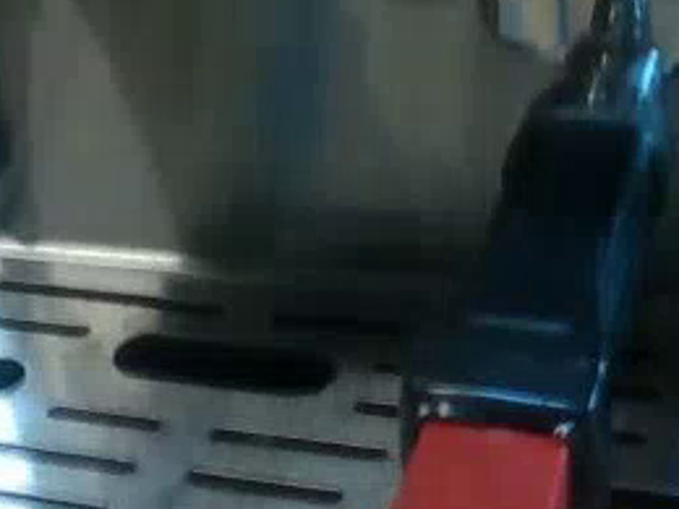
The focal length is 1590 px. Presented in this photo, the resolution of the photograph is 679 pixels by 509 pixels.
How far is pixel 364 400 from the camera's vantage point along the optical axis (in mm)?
373

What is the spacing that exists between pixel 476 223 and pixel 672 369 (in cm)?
6.0

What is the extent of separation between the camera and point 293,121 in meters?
0.397

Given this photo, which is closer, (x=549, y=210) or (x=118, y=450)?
(x=549, y=210)

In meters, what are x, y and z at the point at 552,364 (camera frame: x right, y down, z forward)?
(0.028, 0.014, 0.211)

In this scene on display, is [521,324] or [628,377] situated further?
[628,377]

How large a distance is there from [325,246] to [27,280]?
0.269ft

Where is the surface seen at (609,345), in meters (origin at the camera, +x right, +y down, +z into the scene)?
(0.036, 0.012, 0.218)

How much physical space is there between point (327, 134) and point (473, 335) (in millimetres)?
185

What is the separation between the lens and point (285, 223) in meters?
0.414

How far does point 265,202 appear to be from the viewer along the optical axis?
0.412 metres

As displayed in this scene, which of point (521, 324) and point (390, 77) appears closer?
point (521, 324)

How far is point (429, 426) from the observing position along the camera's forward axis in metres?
0.208

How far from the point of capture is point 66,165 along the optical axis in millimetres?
423

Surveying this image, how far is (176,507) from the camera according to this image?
34.5 centimetres

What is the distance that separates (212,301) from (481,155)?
8.0 cm

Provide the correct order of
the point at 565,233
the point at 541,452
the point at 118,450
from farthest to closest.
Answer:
the point at 118,450 → the point at 565,233 → the point at 541,452

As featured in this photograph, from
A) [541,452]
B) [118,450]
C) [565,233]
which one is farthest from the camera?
[118,450]

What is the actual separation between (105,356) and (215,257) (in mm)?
47

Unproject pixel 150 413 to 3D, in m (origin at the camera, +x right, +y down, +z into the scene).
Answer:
(-0.045, 0.038, 0.374)

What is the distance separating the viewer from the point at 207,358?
0.394 m

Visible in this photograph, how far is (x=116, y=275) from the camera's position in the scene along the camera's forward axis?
425 millimetres

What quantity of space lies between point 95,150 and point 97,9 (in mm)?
41
